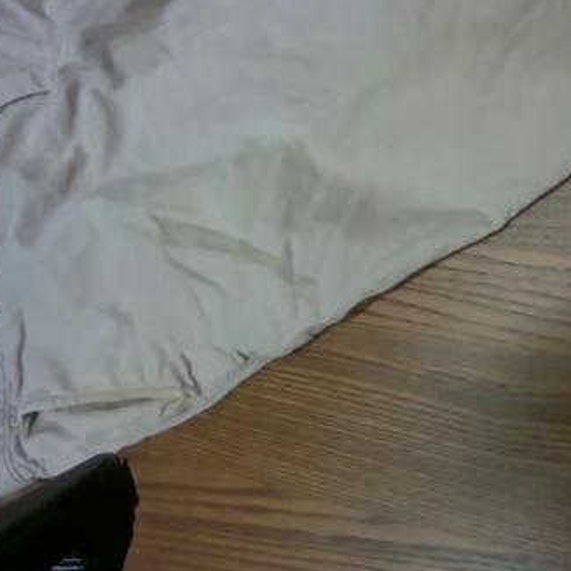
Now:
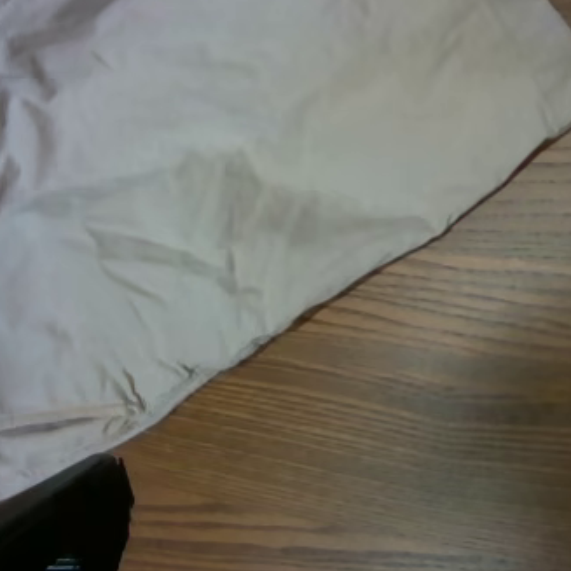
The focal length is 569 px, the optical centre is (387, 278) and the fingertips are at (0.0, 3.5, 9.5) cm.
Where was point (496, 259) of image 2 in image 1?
[556, 256]
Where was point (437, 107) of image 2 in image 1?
[499, 100]
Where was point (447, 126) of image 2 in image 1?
[509, 119]
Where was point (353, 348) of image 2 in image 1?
[407, 341]
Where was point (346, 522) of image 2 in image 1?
[394, 514]
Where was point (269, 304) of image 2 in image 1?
[325, 294]
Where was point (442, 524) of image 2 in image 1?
[491, 521]
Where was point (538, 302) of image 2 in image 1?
out of view
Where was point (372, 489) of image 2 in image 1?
[421, 483]
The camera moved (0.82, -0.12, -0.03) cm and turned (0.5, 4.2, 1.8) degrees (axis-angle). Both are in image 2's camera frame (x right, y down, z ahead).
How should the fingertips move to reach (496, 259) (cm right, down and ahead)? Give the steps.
Match in image 1: (556, 256)
Lens distortion: small
Without the rotation = (556, 256) rotated by (-0.5, -4.2, -1.8) degrees = (511, 257)
Parallax in x = 511 - 496 = 15 px
Pixels from centre = 511 - 387 = 124 px
Depth = (focal length * move right - pixels from centre * move ahead) / parallax = (569 * 0.82 - 124 * (-0.03)) / 15 = (466.58 - (-3.72)) / 15 = 470.3 / 15 = 31.4 cm
Right of the camera = (x - centre x) * depth / focal length = (496 - 387) * 31.4 / 569 = 6.0 cm
Down from the camera = (y - centre y) * depth / focal length = (259 - 278) * 31.4 / 569 = -1.0 cm
Offset = (right, down, depth) - fingertips = (6.0, -1.0, 31.4) - (0.0, 3.5, 9.5) = (6.0, -4.5, 21.9) cm
Between the fingers? no
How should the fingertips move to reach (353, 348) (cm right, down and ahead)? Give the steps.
Match in image 1: (407, 341)
Lens distortion: small
Without the rotation = (407, 341) rotated by (-0.5, -4.2, -1.8) degrees = (367, 346)
Parallax in x = 367 - 353 = 14 px
Pixels from centre = 367 - 387 = -20 px
Depth = (focal length * move right - pixels from centre * move ahead) / parallax = (569 * 0.82 - (-20) * (-0.03)) / 14 = (466.58 - 0.6) / 14 = 465.98 / 14 = 33.3 cm
Right of the camera = (x - centre x) * depth / focal length = (353 - 387) * 33.3 / 569 = -2.0 cm
Down from the camera = (y - centre y) * depth / focal length = (348 - 278) * 33.3 / 569 = 4.1 cm
Offset = (right, down, depth) - fingertips = (-2.0, 4.1, 33.3) - (0.0, 3.5, 9.5) = (-2.0, 0.6, 23.8) cm
Between the fingers? no
